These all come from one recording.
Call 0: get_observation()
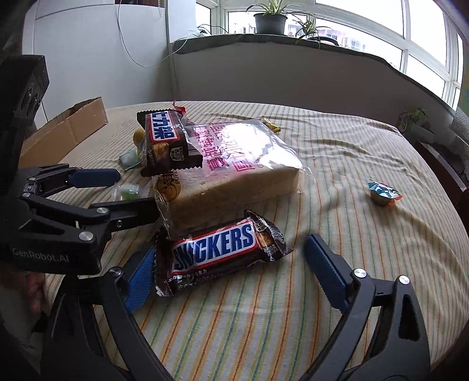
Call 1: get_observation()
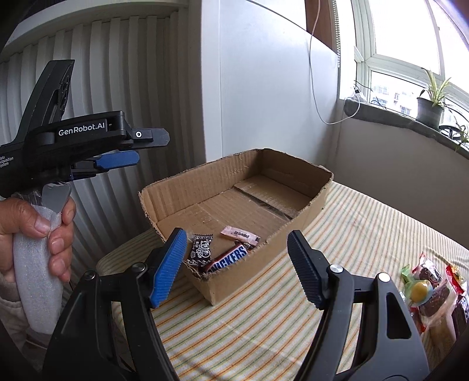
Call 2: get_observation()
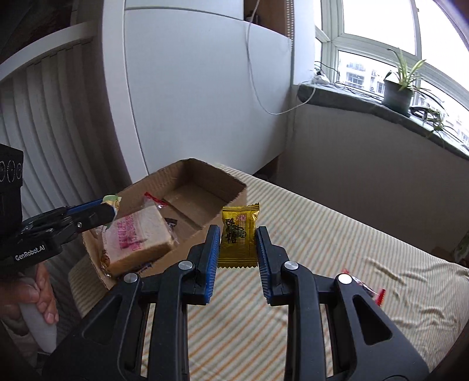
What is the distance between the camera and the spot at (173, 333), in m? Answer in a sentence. The depth of the spot at (173, 333) is 0.040 meters.
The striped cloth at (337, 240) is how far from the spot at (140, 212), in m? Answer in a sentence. The striped cloth at (337, 240) lies at a distance from the spot at (140, 212) of about 0.320 meters.
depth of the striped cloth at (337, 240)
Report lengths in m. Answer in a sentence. The range from the camera to the striped cloth at (337, 240) is 0.261 meters.
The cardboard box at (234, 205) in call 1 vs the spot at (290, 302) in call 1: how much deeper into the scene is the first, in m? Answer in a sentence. The extra depth of the cardboard box at (234, 205) in call 1 over the spot at (290, 302) in call 1 is 0.144 meters.
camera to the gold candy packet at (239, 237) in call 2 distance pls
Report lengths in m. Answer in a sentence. Looking through the camera, the gold candy packet at (239, 237) in call 2 is about 0.114 meters away.
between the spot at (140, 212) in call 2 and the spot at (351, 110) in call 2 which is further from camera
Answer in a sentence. Of the spot at (140, 212) in call 2 and the spot at (351, 110) in call 2, the camera is farther from the spot at (351, 110) in call 2.
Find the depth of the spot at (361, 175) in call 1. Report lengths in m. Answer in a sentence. In camera coordinates, the spot at (361, 175) in call 1 has a depth of 0.641 meters.
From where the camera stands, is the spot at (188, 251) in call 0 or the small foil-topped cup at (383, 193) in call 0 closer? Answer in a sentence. Of the spot at (188, 251) in call 0 and the small foil-topped cup at (383, 193) in call 0, the one in front from the camera's view is the spot at (188, 251) in call 0.
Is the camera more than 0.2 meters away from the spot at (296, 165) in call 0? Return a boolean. False
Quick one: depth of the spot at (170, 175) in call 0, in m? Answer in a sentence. The spot at (170, 175) in call 0 is at a depth of 0.105 meters.
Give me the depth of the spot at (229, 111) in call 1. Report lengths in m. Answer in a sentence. Along the camera's viewing axis, the spot at (229, 111) in call 1 is 0.293 meters out.
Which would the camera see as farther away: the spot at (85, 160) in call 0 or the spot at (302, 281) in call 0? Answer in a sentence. Of the spot at (85, 160) in call 0 and the spot at (302, 281) in call 0, the one with the larger depth is the spot at (85, 160) in call 0.
